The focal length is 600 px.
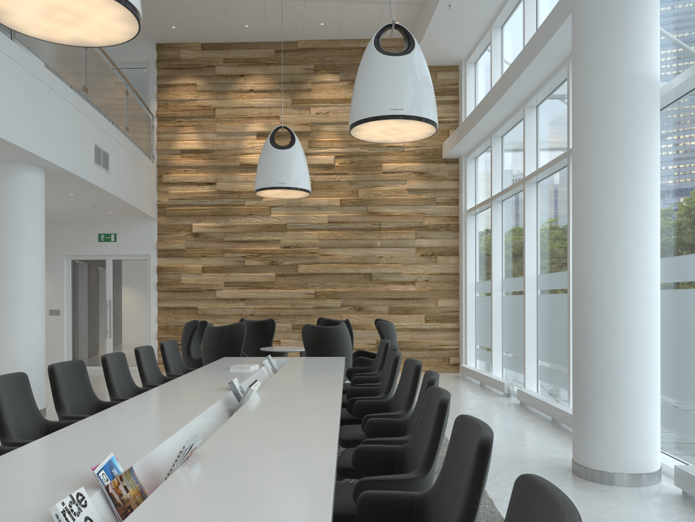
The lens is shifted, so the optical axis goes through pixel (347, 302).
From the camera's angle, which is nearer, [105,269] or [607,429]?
[607,429]

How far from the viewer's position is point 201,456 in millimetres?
2666

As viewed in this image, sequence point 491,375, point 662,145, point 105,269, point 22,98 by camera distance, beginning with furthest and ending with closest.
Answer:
point 105,269 > point 491,375 > point 22,98 > point 662,145

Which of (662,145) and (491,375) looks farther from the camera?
(491,375)

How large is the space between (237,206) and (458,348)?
529 cm

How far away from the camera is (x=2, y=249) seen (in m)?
7.12

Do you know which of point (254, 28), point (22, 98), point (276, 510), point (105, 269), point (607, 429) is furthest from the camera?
point (105, 269)

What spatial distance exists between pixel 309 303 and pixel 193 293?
2.39 meters

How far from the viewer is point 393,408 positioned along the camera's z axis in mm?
4769

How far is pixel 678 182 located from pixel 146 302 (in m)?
10.2

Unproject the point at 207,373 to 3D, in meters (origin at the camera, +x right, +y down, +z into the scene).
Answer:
(-1.34, 0.68, 5.76)

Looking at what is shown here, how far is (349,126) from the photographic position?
583 cm

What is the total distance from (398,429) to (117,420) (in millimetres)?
1765

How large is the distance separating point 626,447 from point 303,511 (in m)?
3.52

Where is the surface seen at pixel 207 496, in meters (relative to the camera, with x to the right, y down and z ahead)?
(-0.49, 0.68, 2.11)

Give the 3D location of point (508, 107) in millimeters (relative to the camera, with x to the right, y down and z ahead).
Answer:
(2382, -2887, 8892)

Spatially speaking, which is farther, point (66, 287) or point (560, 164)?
point (66, 287)

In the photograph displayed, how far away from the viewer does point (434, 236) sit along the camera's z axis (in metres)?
12.1

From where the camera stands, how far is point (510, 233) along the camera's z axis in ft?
32.1

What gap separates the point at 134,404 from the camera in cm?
404

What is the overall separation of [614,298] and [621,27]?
2.07m

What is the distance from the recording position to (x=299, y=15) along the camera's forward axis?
1113 cm

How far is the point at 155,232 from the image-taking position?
40.5ft
